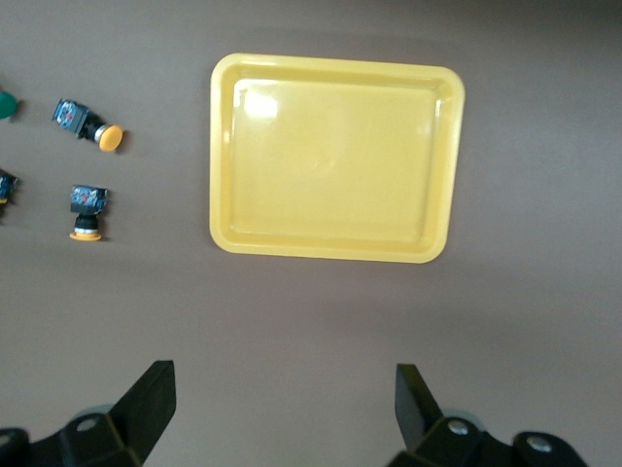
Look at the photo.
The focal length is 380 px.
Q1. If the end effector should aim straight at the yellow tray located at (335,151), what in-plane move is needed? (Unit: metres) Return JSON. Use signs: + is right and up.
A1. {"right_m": 0.046, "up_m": 0.134}

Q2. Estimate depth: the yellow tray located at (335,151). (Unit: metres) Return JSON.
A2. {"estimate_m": 0.533}

